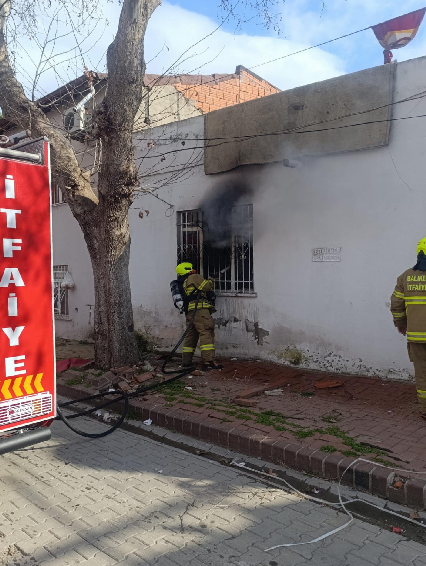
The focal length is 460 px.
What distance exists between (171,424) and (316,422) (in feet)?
5.52

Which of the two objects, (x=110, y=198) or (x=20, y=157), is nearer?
(x=20, y=157)

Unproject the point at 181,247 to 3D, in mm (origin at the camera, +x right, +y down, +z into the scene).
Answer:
(-624, -689, 9070)

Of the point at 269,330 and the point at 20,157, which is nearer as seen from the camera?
the point at 20,157

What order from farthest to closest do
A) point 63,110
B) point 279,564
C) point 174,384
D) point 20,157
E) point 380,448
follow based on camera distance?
point 63,110
point 174,384
point 380,448
point 20,157
point 279,564

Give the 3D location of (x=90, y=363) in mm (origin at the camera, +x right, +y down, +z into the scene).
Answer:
(-2088, 1374, 7875)

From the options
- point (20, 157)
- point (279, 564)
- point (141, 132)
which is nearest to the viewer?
point (279, 564)

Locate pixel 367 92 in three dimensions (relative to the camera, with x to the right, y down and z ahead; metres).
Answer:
(2.13, -2.62, 6.38)

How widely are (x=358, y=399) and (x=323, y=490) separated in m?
2.20

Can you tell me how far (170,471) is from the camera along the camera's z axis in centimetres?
427

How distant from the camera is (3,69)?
695 cm

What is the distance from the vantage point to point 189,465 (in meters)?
4.42

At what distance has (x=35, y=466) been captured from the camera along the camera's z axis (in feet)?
14.6

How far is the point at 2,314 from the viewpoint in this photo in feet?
11.1

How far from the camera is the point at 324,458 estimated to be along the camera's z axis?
4055 mm

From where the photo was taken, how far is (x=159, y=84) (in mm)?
10969

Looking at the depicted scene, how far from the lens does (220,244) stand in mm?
8375

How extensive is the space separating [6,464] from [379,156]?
5.87m

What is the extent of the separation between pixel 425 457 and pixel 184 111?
966 cm

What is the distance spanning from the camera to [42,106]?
7559 millimetres

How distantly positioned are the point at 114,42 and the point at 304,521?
6.55 m

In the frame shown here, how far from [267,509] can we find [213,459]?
1.18 meters
